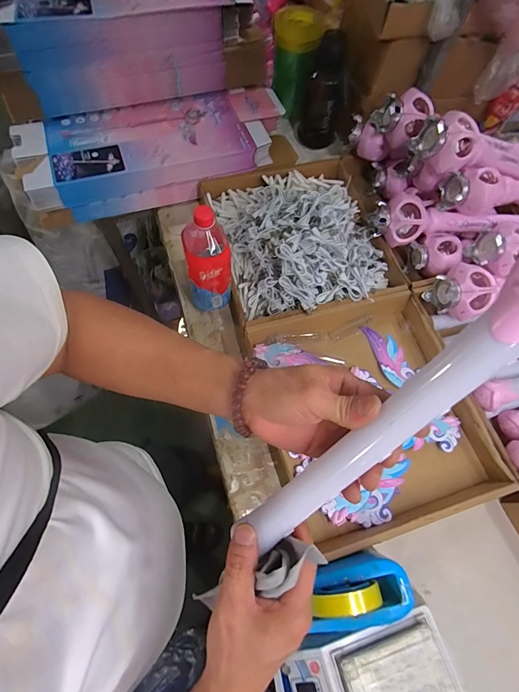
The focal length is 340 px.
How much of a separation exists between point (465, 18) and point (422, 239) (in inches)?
15.22

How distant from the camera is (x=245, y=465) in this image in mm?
572

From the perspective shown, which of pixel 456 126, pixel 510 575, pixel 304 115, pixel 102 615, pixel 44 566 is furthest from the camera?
pixel 304 115

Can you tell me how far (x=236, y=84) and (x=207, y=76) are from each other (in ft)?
0.259

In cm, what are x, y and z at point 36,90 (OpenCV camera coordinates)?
(-47.6, -54.5, 72.3)

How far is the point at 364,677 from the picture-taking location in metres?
0.412

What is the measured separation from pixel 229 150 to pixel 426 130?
39.3cm

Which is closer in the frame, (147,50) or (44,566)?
(44,566)

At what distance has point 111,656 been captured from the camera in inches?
10.68

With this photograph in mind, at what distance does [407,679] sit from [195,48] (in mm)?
1167

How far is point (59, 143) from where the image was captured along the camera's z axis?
0.717 metres

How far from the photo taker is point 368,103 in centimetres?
77.6

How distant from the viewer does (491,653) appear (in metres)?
0.490

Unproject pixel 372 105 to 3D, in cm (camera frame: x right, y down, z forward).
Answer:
(26.0, -55.1, 78.0)

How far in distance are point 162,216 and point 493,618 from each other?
0.940 metres

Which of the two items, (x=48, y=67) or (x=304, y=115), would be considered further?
(x=304, y=115)

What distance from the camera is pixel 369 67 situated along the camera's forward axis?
798mm

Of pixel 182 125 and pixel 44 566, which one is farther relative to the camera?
pixel 182 125

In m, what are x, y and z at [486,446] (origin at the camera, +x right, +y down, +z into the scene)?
(0.379, 0.168, 0.574)

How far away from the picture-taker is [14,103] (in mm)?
739

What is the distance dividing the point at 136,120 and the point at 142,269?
15.53 inches

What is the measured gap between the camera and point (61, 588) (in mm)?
236

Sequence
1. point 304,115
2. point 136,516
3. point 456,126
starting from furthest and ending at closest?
point 304,115 → point 456,126 → point 136,516
